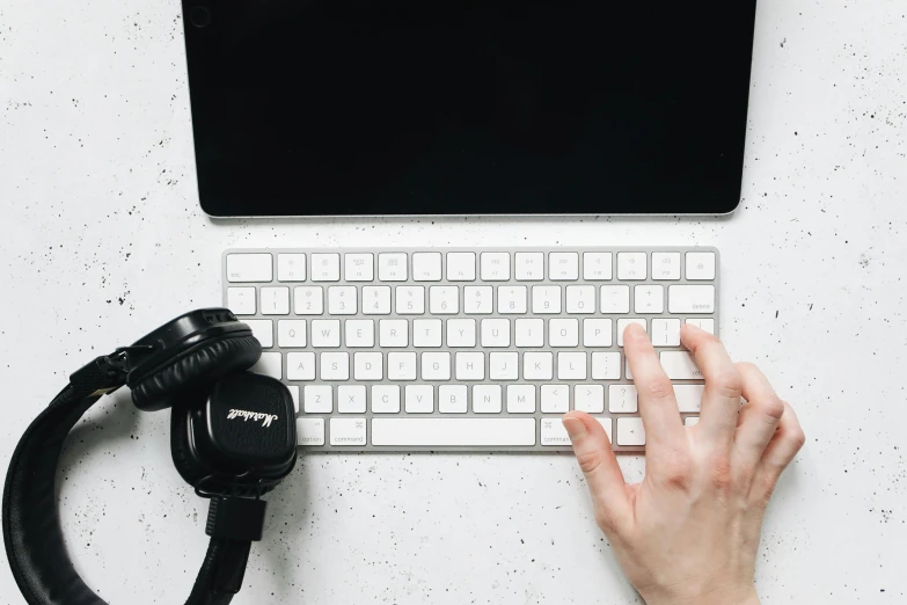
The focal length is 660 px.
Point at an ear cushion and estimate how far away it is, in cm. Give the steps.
Location: (195, 370)
Edge pixels: (132, 400), (257, 341)
Size in pixels = sqrt((257 - 132)**2 + (400 - 341)**2) = 138 px
Actual size ~ 6.9 cm
Depth = focal length * actual size / size in pixels = 660 * 6.9 / 138 = 33.0 cm
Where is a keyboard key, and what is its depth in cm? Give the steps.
Location: (453, 432)
Edge pixels: (372, 432), (534, 432)
Size in pixels = 534 - 372 = 162 px
Actual size ~ 9.3 cm
Depth = focal length * actual size / size in pixels = 660 * 9.3 / 162 = 37.9 cm
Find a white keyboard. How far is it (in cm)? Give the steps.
Location: (469, 341)
Edge pixels: (261, 341), (716, 330)
Size in pixels = sqrt((716 - 261)**2 + (341 - 330)**2) = 455 px
Actual size ~ 26.0 cm
Depth = focal length * actual size / size in pixels = 660 * 26.0 / 455 = 37.7 cm
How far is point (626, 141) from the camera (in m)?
0.368
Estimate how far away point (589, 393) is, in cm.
37.7
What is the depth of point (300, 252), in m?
0.376
